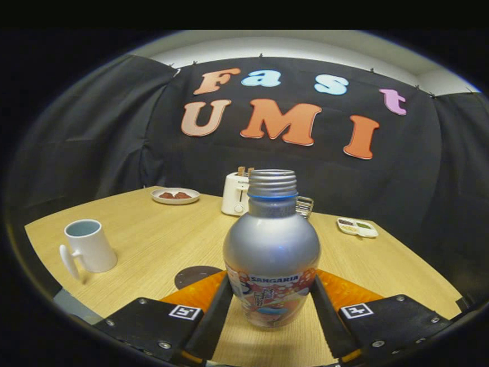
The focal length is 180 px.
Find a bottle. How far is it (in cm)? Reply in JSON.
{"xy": [272, 246], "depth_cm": 10.1}
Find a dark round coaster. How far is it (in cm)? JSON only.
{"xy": [195, 273], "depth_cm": 28.7}
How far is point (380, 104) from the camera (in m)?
0.721
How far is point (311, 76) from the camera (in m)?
0.761
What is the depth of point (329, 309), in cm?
8.2
